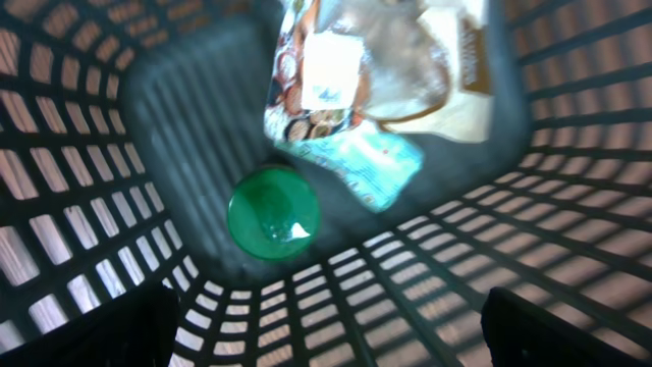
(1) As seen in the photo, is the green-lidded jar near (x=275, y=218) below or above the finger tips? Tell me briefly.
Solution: In the photo, the green-lidded jar near (x=275, y=218) is above the finger tips.
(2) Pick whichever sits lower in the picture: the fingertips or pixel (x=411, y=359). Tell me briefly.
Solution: Pixel (x=411, y=359) is lower in the picture.
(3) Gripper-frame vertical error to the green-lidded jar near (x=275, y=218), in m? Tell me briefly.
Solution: It's 0.050 m down.
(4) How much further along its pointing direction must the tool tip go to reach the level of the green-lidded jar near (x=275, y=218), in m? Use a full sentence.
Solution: Counting only the direction the gripper points, the green-lidded jar near (x=275, y=218) is ahead of the jaw tips by 0.125 m.
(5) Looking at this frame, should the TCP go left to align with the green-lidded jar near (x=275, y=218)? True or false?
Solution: true
